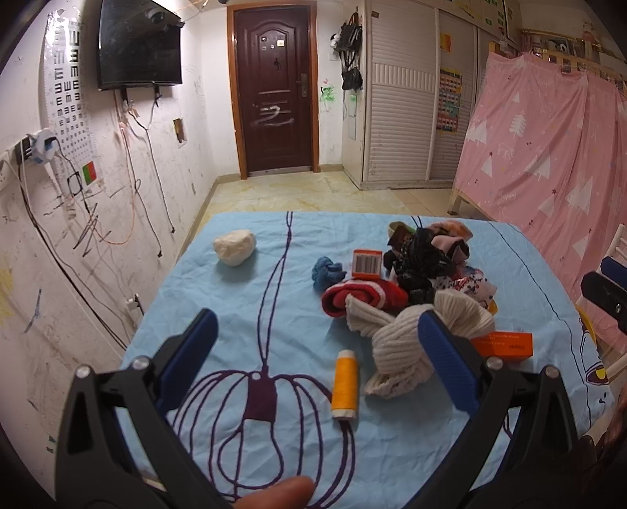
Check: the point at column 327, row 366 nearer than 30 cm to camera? yes
